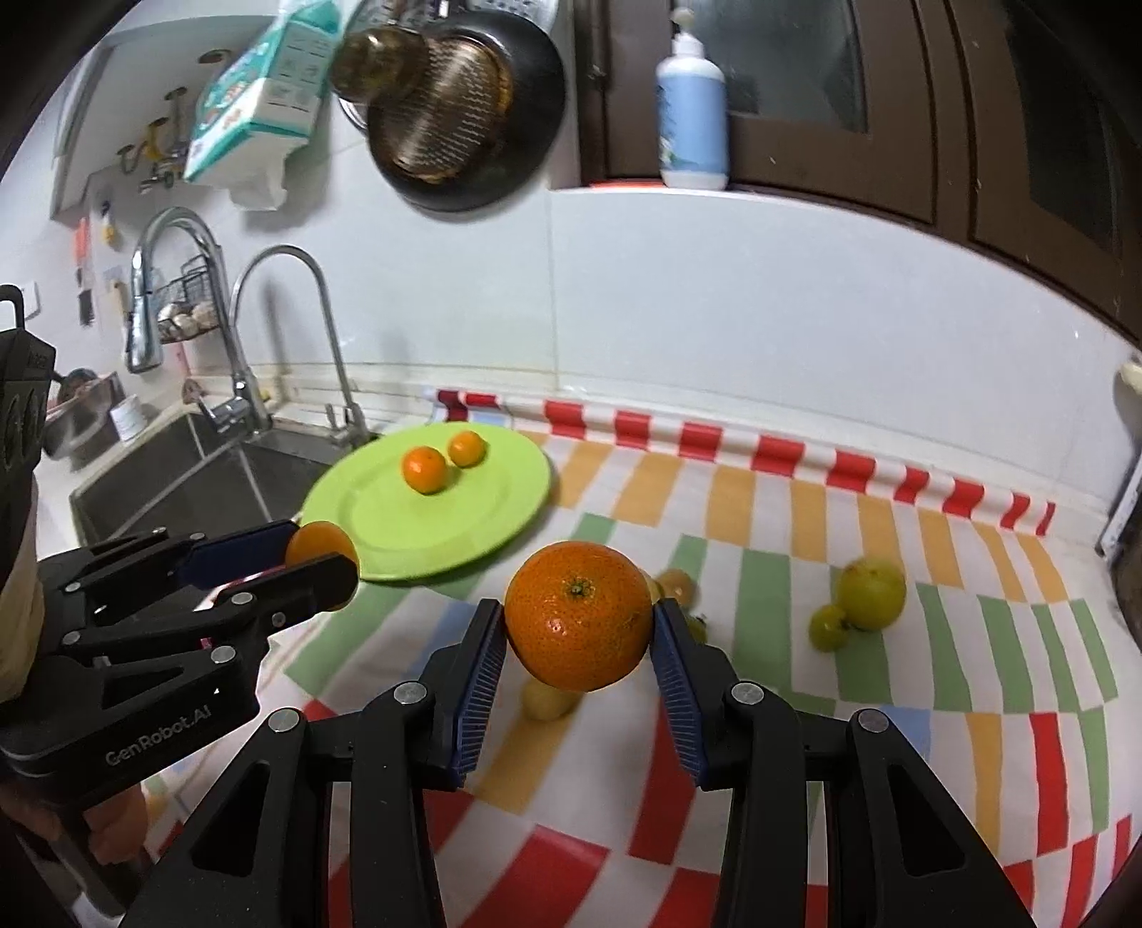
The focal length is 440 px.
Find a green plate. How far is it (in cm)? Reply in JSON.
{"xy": [406, 536], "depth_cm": 32.4}
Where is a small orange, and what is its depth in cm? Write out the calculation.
Pixel: (422, 465)
Edges: (424, 446), (424, 494)
Apparent span = 494 − 446 = 48 px
Actual span ≈ 4.1 cm
Distance = focal length × actual span ÷ apparent span = 440 × 4.1 ÷ 48 = 37.6 cm
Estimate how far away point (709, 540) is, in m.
0.317
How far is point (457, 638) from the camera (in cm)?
25.2
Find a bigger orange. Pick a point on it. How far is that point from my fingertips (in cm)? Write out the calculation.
Where the fingertips would meet: at (581, 612), depth ≈ 12.9 cm
Bigger orange: at (577, 604), depth ≈ 10.3 cm
Ahead = object depth − fingertip depth = 10.3 − 12.9 = -2.6 cm
Right of the fingertips ≈ -0.1 cm
Down from the fingertips ≈ -0.9 cm
Distance = √(ahead² + right² + down²) = √((-2.6)² + (-0.1)² + (-0.9)²) = 2.8 cm
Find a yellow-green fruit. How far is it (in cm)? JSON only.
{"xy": [870, 587], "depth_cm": 21.6}
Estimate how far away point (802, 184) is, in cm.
29.9
